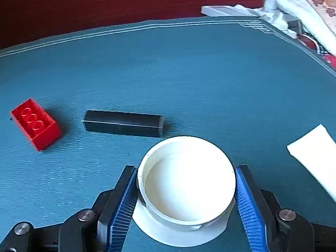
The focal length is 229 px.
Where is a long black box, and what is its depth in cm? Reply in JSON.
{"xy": [124, 123], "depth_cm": 21.5}
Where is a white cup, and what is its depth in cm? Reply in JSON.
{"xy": [186, 186], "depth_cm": 11.6}
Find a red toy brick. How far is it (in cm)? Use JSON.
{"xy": [36, 123], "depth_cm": 19.9}
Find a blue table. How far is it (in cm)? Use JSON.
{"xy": [188, 73], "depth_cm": 32.0}
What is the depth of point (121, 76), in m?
0.306
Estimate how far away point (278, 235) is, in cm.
6.9
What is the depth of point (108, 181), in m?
0.182
